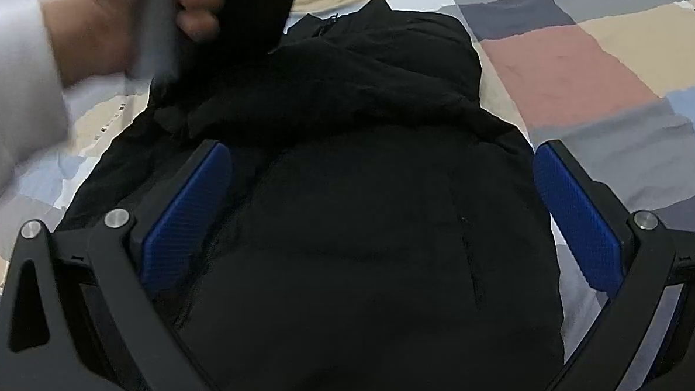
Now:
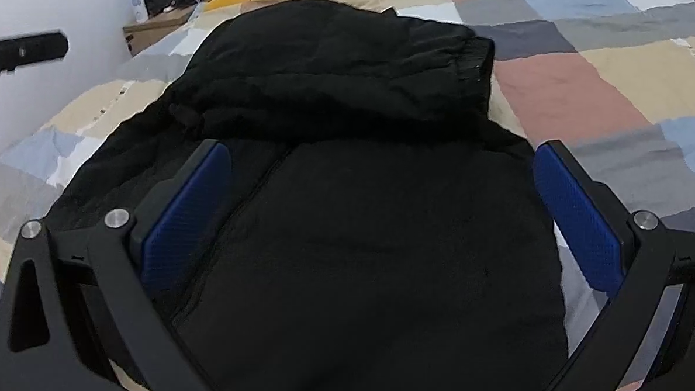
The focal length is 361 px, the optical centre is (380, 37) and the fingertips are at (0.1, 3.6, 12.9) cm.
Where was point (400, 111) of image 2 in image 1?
[392, 106]
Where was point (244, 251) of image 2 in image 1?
[241, 252]
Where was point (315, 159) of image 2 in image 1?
[308, 161]
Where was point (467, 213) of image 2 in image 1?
[459, 213]
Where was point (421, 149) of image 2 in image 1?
[413, 144]
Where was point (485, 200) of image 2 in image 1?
[478, 199]
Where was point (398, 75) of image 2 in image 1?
[390, 70]
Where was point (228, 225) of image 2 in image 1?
[224, 229]
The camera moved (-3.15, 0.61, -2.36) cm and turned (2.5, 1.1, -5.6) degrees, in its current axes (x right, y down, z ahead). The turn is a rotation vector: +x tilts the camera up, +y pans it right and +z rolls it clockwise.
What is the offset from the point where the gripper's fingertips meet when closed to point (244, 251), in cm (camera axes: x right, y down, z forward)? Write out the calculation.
In image 1: (241, 252)
Lens distortion: too large to triangulate
Depth ≈ 24.0 cm
Right of the camera ≈ -11.1 cm
Down from the camera ≈ 17.4 cm
Offset = (right, down, depth) - fingertips = (-11.1, 17.4, 24.0) - (0.1, 3.6, 12.9) = (-11.2, 13.8, 11.1) cm
Between the fingers? no
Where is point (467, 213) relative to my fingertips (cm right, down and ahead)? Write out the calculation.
In image 1: (459, 213)
Lens distortion: too large to triangulate
Depth ≈ 27.9 cm
Right of the camera ≈ 7.5 cm
Down from the camera ≈ 15.2 cm
Offset = (right, down, depth) - fingertips = (7.5, 15.2, 27.9) - (0.1, 3.6, 12.9) = (7.4, 11.6, 15.0) cm
Between the fingers? no
